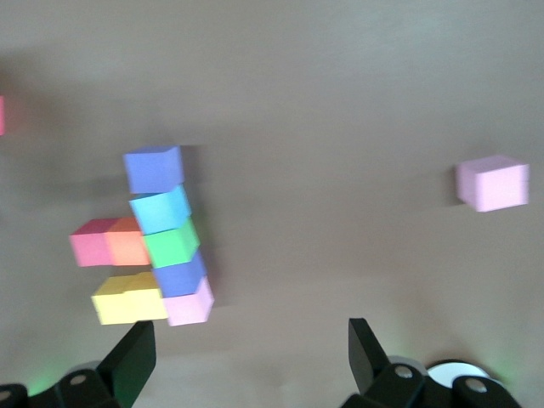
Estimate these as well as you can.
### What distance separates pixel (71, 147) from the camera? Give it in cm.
Roughly 53.3cm from the viewpoint.

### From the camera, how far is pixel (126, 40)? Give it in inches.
Maybe 18.5in.

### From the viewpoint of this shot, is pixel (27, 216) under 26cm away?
Nope

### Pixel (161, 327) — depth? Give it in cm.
It's about 66.1cm away.

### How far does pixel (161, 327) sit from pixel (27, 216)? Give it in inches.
12.7in or so.

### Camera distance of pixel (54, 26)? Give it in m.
Its depth is about 0.467m.

